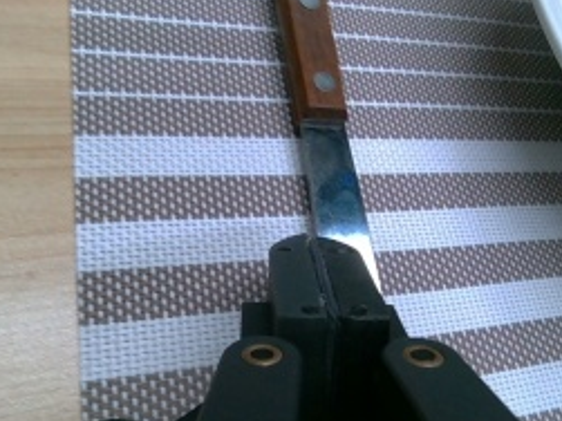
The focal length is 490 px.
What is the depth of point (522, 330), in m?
0.128
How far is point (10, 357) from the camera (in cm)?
9.5
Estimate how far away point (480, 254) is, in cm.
13.3
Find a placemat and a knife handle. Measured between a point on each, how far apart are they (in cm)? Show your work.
Placemat: pixel (540, 272), depth ≈ 13.6 cm
Knife handle: pixel (316, 81), depth ≈ 13.1 cm
Offset in the image plane ≈ 8.2 cm
Depth offset = 13.6 − 13.1 = 0.5 cm
Straight-line distance = √(offset in the image plane² + depth offset²) = √(8.2² + 0.5²) = 8.2 cm
